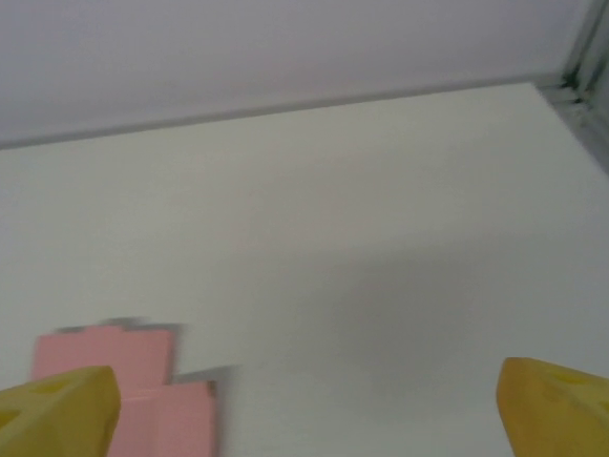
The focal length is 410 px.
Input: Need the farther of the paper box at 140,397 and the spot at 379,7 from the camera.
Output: spot at 379,7
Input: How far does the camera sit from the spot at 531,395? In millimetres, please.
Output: 82
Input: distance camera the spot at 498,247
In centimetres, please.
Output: 29.6
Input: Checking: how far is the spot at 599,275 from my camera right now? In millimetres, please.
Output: 276
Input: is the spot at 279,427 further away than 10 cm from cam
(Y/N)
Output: Y.
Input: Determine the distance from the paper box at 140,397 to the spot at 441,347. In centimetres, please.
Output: 18.7
